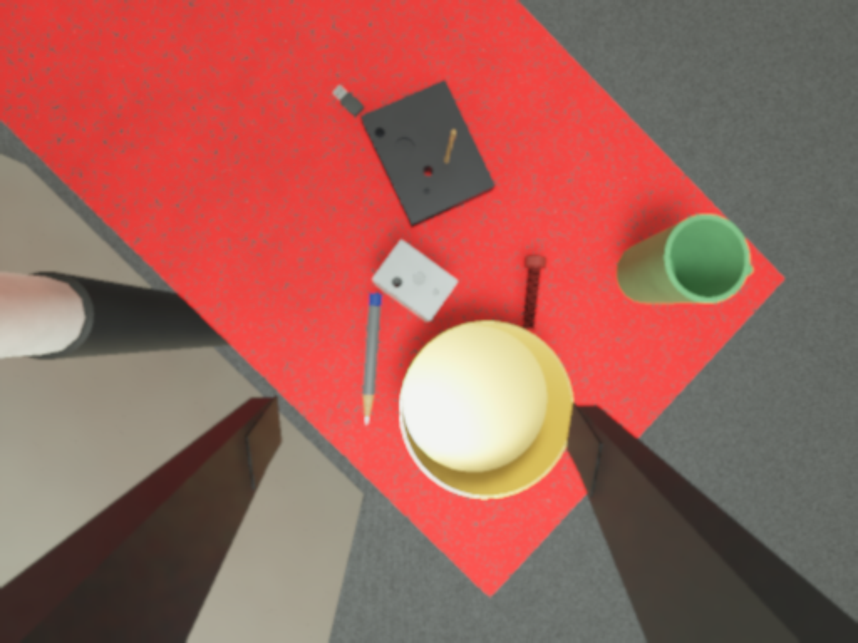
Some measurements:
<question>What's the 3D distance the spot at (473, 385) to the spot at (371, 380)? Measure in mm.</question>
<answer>111</answer>
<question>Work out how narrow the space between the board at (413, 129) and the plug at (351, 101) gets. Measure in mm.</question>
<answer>9</answer>
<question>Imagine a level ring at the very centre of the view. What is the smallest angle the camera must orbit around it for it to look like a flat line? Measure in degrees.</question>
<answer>86</answer>
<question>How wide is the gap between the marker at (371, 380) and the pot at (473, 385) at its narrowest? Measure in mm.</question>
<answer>28</answer>
